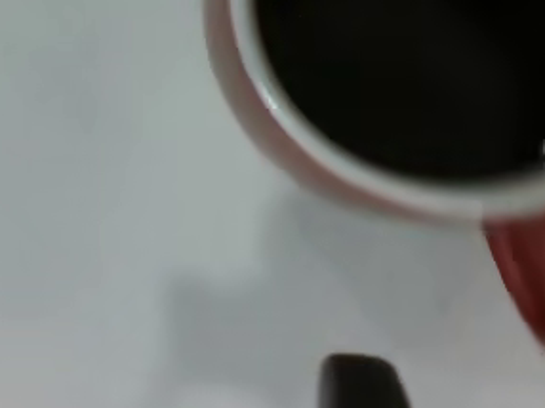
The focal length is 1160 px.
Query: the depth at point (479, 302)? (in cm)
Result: roughly 30.4 centimetres
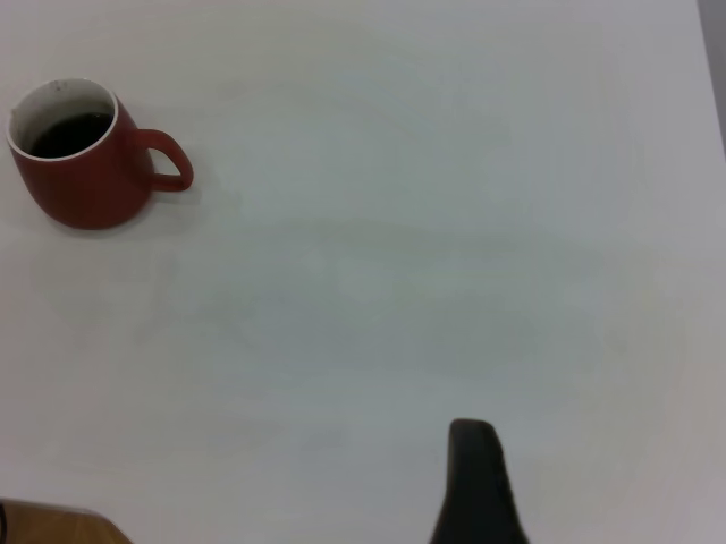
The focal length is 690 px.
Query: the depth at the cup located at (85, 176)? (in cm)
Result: roughly 50.2 centimetres
